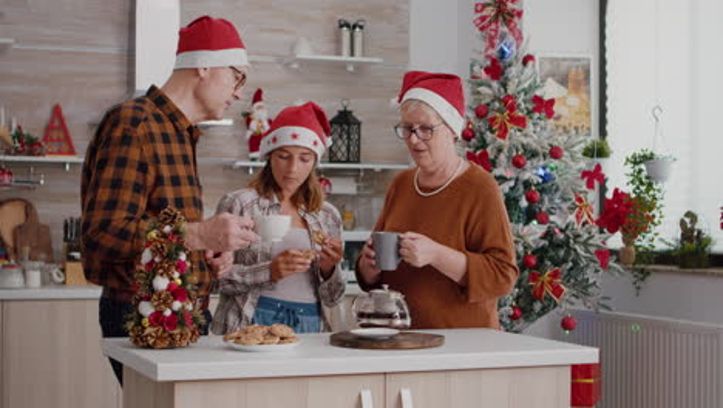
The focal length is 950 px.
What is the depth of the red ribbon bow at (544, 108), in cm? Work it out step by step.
Opposite edges: (533, 95), (552, 117)
Real span: about 13.4 cm
Span in pixels = sqrt((552 - 533)^2 + (117 - 95)^2) = 29 px
Distance from the camera = focal length * real span / span in pixels = 950 * 13.4 / 29 = 439.0 cm
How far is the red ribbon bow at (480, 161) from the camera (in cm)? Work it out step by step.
Opposite edges: (466, 152), (492, 167)
Real span: about 13.8 cm
Span in pixels = sqrt((492 - 466)^2 + (167 - 152)^2) = 30 px
Distance from the camera = focal length * real span / span in pixels = 950 * 13.8 / 30 = 437.0 cm
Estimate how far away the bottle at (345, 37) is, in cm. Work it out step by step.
Opposite edges: (344, 19), (344, 56)
Real span: about 22.6 cm
Span in pixels = 56 - 19 = 37 px
Distance from the camera = focal length * real span / span in pixels = 950 * 22.6 / 37 = 580.3 cm
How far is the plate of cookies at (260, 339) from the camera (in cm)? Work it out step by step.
Opposite edges: (223, 339), (297, 337)
Real span: about 16.4 cm
Span in pixels = sqrt((297 - 223)^2 + (339 - 337)^2) = 74 px
Distance from the camera = focal length * real span / span in pixels = 950 * 16.4 / 74 = 210.5 cm
